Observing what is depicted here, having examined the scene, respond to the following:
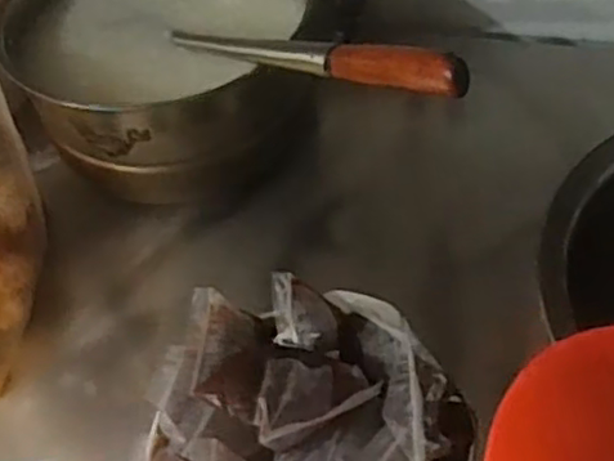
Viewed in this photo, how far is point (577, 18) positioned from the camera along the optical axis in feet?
2.780

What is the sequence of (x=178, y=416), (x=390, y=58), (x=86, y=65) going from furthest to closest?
(x=86, y=65) > (x=178, y=416) > (x=390, y=58)

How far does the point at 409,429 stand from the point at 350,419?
1.99 inches

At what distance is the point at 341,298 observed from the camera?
0.609 meters

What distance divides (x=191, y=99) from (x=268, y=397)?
0.954ft

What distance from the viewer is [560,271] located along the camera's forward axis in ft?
1.586

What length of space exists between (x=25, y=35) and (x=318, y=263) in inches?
13.38

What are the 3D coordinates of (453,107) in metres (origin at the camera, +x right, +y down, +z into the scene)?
(0.182, -0.152, 0.952)

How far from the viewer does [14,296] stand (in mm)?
649

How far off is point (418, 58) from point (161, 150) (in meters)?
0.302

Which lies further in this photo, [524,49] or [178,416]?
[524,49]

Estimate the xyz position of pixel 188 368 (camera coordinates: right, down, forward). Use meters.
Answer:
(-0.083, 0.097, 0.560)

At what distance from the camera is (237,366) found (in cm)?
55.3

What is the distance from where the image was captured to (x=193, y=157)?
2.294ft

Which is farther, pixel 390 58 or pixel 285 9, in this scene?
pixel 285 9

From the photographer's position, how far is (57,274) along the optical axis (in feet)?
2.534

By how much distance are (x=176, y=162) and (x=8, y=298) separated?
17.7 centimetres

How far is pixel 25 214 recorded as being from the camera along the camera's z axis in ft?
2.176

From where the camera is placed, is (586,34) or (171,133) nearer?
(171,133)

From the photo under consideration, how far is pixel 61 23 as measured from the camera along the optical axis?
2.385ft

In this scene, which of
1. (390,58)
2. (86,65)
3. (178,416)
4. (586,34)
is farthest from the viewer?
(586,34)

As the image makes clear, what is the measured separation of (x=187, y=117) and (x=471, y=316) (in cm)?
30.4

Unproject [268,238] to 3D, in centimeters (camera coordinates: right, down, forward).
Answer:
(-3.6, 0.7, 73.0)
